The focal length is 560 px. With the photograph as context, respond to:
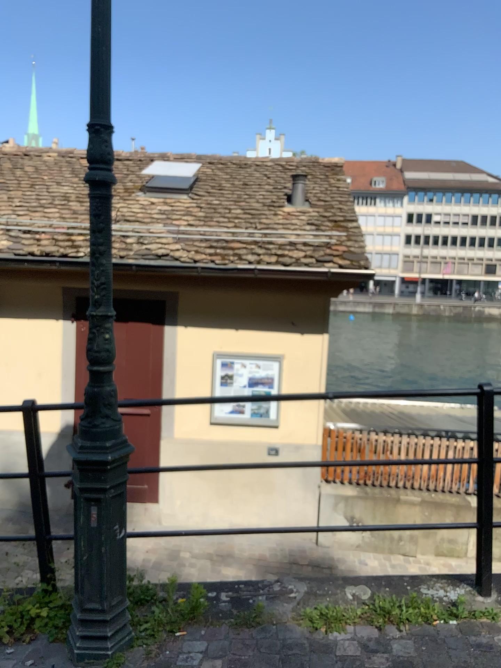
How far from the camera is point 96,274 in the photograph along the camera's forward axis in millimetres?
2090

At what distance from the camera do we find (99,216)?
6.61ft

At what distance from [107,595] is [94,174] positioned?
1.62 meters

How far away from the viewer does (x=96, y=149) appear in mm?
2027

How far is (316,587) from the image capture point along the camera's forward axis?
264cm

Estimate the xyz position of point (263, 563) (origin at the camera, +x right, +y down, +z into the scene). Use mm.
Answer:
(60, 1167, 2844)

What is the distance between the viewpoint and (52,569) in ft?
8.68

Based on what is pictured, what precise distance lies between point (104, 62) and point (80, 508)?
5.28 feet

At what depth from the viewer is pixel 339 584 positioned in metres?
2.65

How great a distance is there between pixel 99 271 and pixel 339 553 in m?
1.87

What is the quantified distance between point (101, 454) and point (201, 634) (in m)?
0.91

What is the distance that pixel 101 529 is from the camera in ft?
7.21

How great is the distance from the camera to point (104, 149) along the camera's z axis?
197 cm

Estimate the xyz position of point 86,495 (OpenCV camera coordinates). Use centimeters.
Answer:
(-63, 63, 216)

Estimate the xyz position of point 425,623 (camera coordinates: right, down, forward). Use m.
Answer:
(0.73, 1.23, 2.38)

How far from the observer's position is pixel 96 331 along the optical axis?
211 centimetres

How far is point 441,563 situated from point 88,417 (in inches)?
72.7
